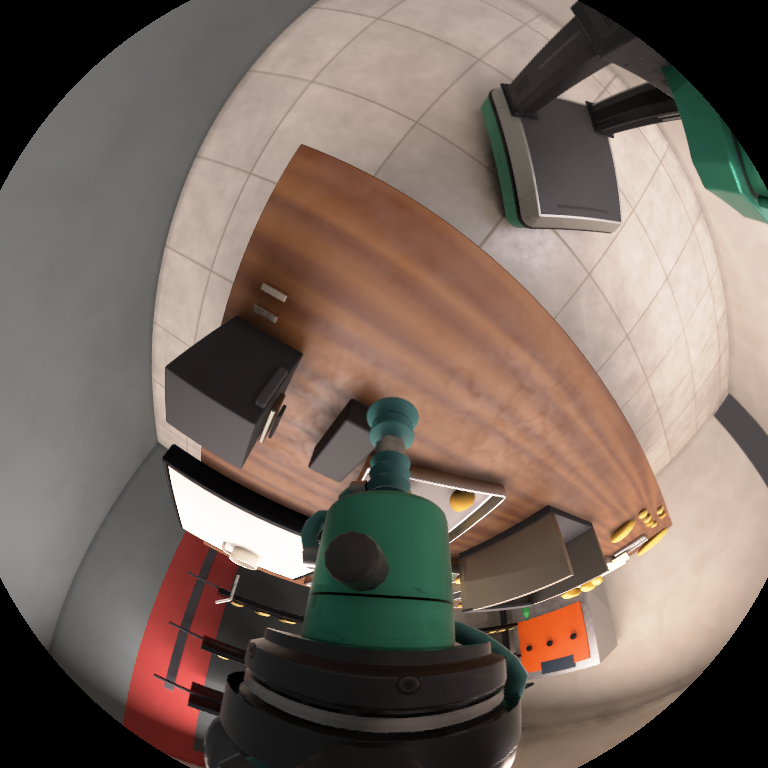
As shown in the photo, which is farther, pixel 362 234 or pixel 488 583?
pixel 488 583

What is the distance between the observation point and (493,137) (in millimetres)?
564

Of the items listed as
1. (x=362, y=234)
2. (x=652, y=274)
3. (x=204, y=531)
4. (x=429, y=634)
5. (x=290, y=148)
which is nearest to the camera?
(x=429, y=634)

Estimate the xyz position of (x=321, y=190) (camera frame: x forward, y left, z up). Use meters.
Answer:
(0.200, 0.061, 0.190)

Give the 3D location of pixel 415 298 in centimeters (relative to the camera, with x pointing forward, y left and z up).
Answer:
(25.7, -3.3, 8.9)

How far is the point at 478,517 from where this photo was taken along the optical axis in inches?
17.41

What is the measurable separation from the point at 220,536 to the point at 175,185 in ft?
4.850

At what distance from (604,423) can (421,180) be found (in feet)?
3.200

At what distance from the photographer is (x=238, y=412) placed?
0.615 ft

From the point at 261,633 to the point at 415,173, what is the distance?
2936 millimetres

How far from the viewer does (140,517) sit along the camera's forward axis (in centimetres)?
122.1

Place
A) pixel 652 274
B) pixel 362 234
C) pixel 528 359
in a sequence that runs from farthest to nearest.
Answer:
1. pixel 652 274
2. pixel 528 359
3. pixel 362 234

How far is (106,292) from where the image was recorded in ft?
2.071

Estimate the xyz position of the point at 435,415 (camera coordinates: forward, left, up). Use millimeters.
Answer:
(338, -68, -42)

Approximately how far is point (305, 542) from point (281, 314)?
25.7cm

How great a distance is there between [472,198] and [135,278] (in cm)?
159.9

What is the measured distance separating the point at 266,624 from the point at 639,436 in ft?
11.132

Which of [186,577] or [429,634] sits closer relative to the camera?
[429,634]

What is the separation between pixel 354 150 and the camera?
70.4cm

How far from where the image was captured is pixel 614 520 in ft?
1.858

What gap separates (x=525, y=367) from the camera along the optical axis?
29.0 cm

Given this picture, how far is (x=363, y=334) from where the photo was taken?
0.283 meters

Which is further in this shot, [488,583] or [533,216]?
[533,216]
